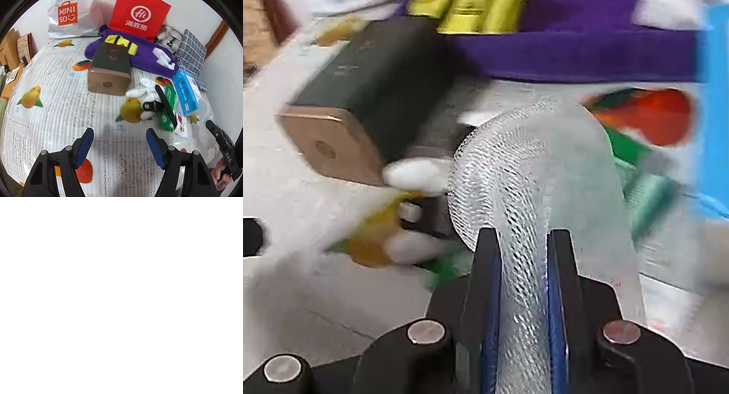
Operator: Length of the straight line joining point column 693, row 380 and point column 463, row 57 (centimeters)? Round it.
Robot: 32 centimeters
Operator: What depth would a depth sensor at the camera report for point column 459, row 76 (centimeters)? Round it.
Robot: 36 centimeters
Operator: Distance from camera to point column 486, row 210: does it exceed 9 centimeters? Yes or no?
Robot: Yes
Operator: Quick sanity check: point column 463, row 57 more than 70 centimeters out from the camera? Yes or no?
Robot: No
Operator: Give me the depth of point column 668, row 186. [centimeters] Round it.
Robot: 24 centimeters
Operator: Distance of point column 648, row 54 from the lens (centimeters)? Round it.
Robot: 28 centimeters
